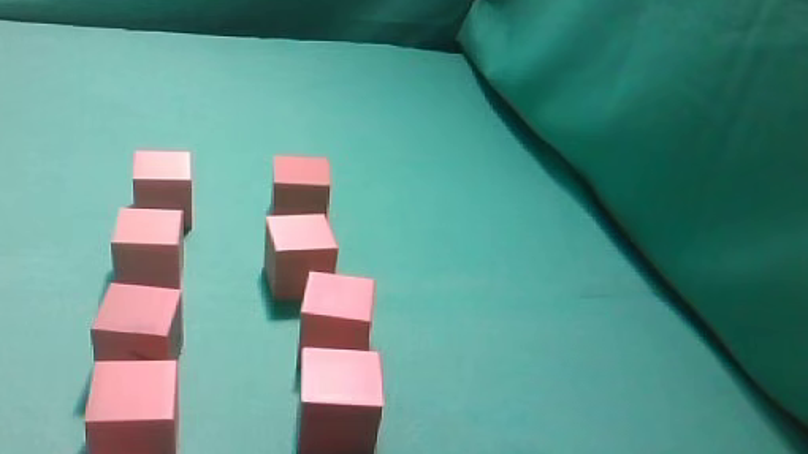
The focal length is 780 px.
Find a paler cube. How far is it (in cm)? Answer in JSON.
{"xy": [343, 380], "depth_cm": 28.6}
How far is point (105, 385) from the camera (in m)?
0.27
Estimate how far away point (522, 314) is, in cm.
37.3
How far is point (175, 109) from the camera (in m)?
0.52
